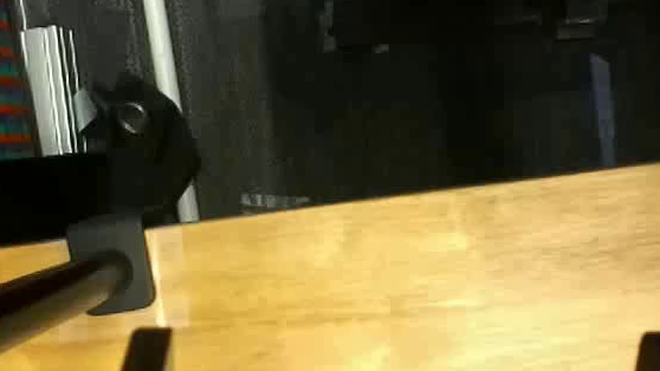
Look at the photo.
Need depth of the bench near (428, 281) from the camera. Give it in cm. 46.5 cm
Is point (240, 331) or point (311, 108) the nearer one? Point (240, 331)
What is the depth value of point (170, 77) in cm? 127.5 cm
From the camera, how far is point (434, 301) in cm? 46.6 cm
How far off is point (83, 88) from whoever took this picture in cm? 128.4 cm
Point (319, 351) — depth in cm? 47.4 cm
